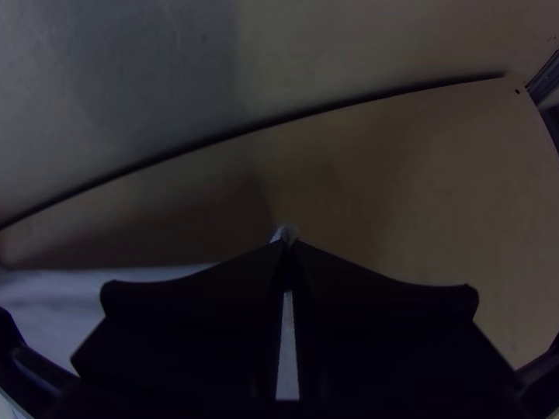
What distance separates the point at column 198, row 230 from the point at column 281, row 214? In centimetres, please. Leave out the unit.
6.1

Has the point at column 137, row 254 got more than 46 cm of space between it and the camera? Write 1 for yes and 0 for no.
0

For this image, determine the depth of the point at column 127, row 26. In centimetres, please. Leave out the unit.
9.3

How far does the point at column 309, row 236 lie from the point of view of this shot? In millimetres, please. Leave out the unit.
178

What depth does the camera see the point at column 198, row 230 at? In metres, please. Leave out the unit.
0.186

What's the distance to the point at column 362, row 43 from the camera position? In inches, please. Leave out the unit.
5.6

